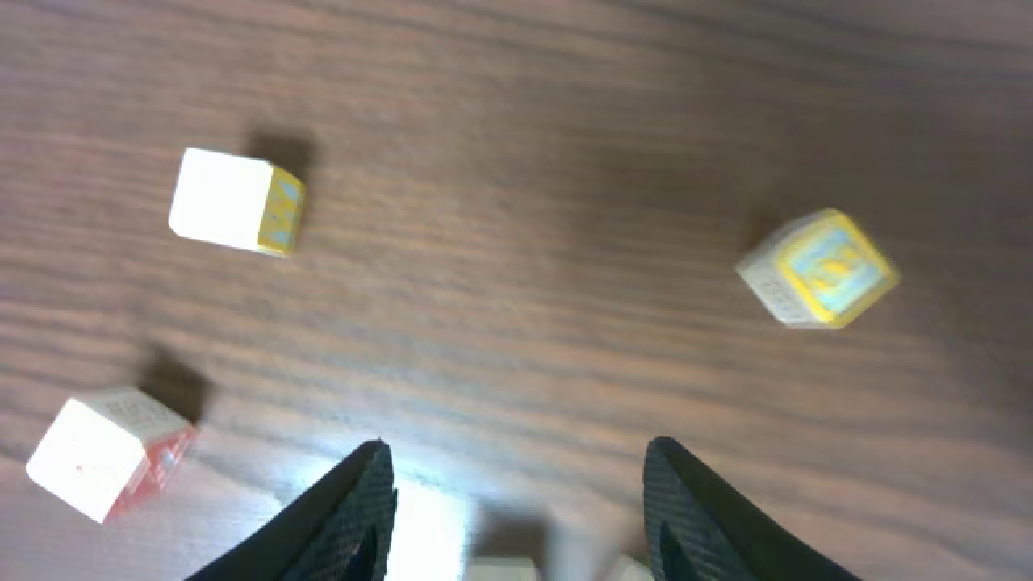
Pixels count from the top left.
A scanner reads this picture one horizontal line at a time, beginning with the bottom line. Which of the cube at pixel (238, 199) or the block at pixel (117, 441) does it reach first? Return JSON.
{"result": "the block"}

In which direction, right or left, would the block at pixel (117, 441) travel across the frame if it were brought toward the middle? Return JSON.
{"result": "right"}

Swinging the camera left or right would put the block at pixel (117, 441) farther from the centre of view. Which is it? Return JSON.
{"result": "right"}

